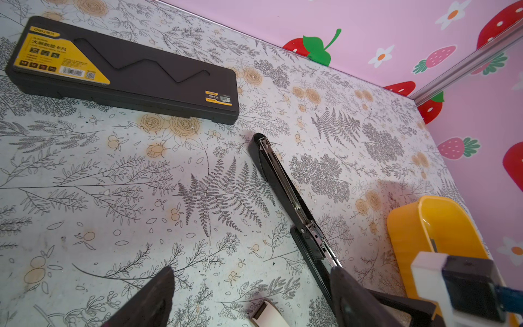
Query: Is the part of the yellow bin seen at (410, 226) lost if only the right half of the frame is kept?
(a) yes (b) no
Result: (b) no
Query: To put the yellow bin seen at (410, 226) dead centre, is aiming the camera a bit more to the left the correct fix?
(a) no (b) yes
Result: (a) no
